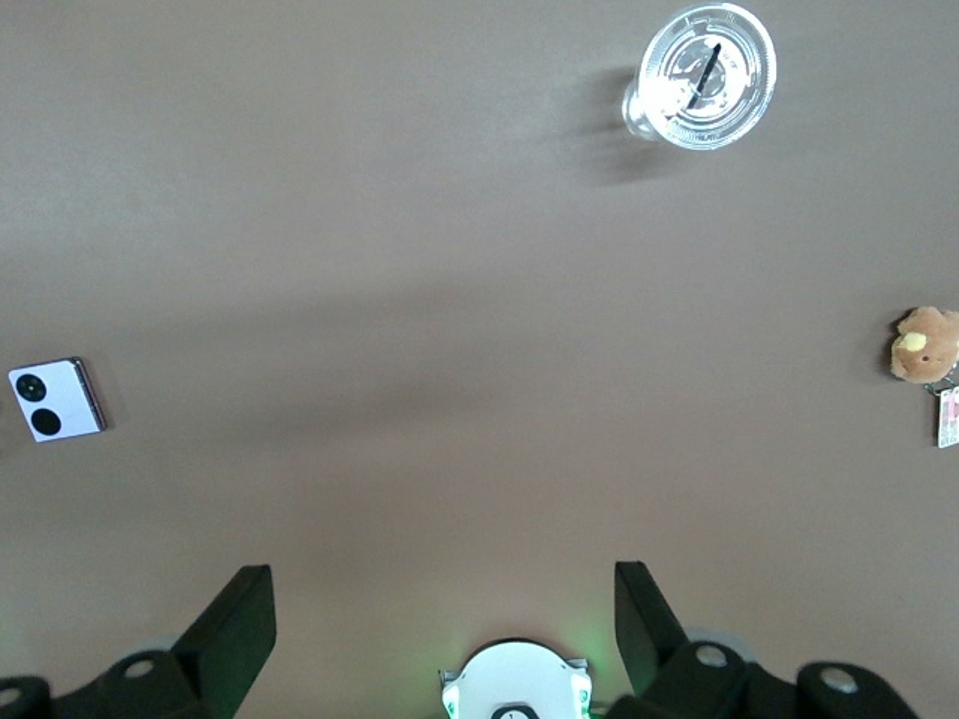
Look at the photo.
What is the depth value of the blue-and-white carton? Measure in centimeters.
There isn't a blue-and-white carton in this view.

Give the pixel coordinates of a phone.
[56, 400]

